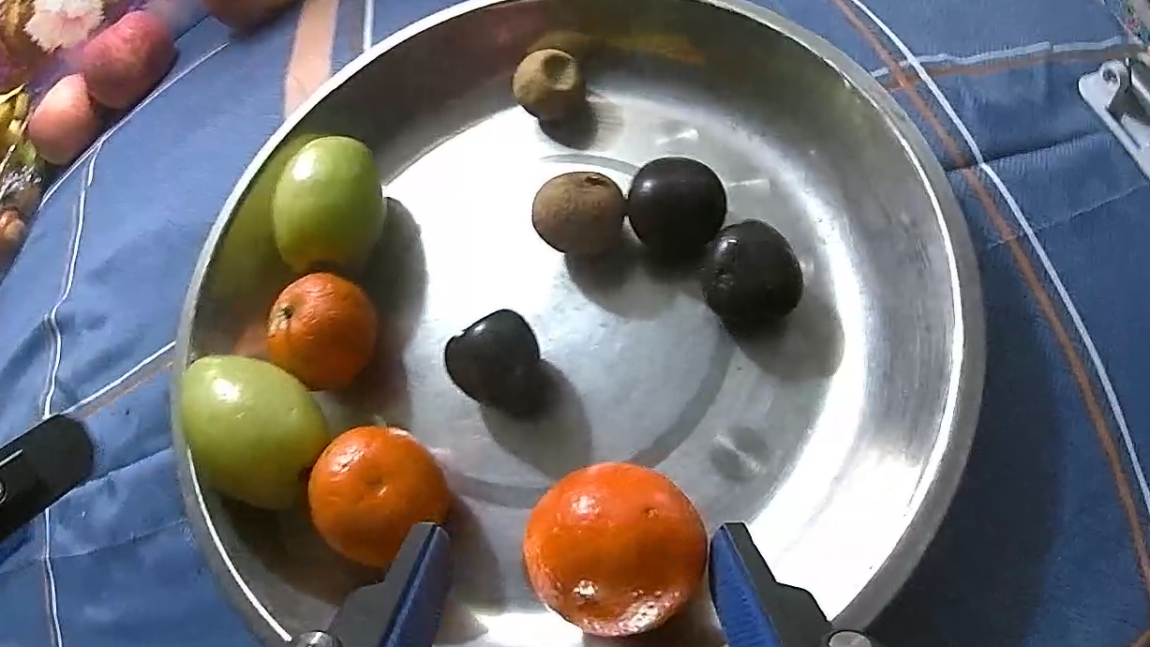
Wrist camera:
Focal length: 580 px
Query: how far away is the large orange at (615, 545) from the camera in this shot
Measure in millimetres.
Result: 110 millimetres.
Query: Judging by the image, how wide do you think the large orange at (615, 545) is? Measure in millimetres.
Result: 38 millimetres.
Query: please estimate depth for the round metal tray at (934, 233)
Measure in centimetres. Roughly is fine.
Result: 12 centimetres.
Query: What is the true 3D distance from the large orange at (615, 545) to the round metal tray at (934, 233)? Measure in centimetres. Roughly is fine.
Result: 11 centimetres.
